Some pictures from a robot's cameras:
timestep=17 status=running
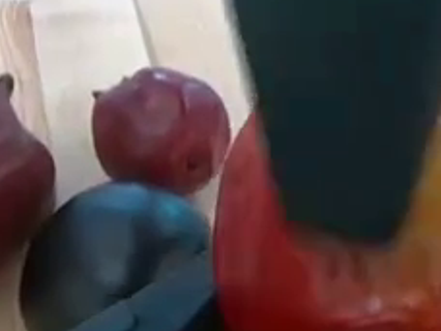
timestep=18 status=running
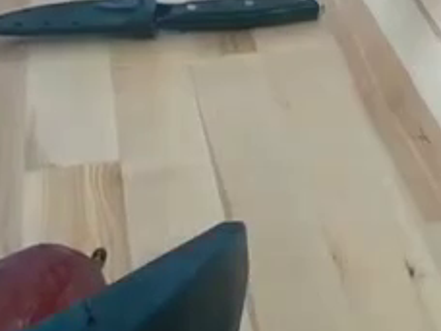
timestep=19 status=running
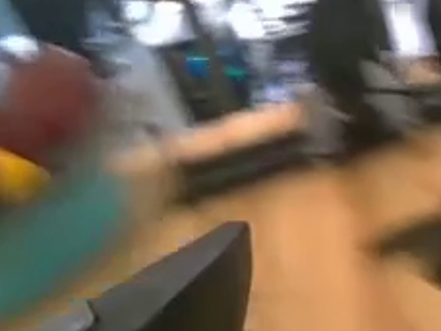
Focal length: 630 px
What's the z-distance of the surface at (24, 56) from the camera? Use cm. 44.0 cm
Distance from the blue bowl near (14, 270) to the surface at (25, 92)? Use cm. 10.7 cm
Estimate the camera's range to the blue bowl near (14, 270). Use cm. 40.0 cm
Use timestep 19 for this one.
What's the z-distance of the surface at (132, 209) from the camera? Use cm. 46.7 cm
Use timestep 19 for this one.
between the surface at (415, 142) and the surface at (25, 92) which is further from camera the surface at (415, 142)
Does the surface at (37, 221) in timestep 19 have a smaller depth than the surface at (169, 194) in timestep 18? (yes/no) no
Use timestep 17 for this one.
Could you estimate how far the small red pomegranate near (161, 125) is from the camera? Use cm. 22.3 cm
